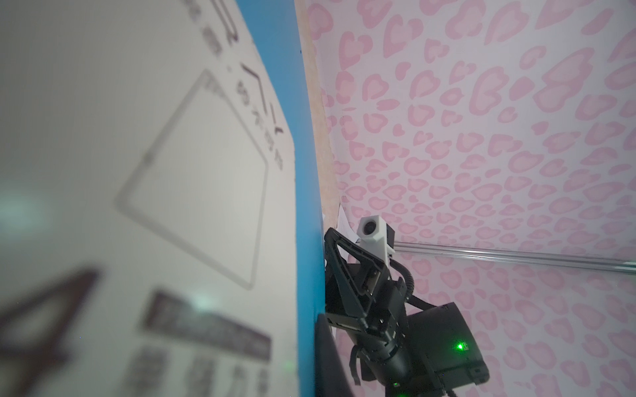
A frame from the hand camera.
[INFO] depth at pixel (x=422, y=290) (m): 0.851
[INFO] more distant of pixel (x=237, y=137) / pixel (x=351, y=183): pixel (x=351, y=183)
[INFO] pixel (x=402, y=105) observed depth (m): 0.550
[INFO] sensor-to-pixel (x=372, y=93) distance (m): 0.546
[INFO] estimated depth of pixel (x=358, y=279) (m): 0.228
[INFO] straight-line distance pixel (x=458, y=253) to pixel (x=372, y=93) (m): 0.707
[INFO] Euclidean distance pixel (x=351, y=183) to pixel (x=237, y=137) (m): 0.737
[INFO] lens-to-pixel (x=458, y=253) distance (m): 0.877
